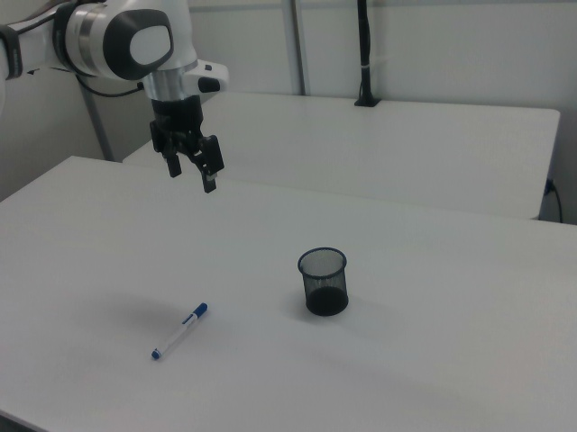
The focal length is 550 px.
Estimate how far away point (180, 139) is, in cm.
88.9
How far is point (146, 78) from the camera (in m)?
0.817
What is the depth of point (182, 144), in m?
0.885
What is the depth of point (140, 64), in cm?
72.2
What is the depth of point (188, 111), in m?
0.852
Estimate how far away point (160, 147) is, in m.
0.955
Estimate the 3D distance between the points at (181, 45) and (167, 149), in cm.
19.7
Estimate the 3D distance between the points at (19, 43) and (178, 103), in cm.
23.3
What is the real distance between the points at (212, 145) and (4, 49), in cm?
31.4
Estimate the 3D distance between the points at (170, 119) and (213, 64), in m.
0.109
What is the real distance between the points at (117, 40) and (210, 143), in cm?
22.3
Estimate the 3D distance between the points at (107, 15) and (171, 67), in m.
0.127
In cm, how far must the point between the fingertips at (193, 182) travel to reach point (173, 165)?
4.9
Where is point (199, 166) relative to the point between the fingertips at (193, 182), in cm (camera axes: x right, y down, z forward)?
2.1, -2.3, -6.3
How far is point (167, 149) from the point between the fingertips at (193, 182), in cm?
7.2
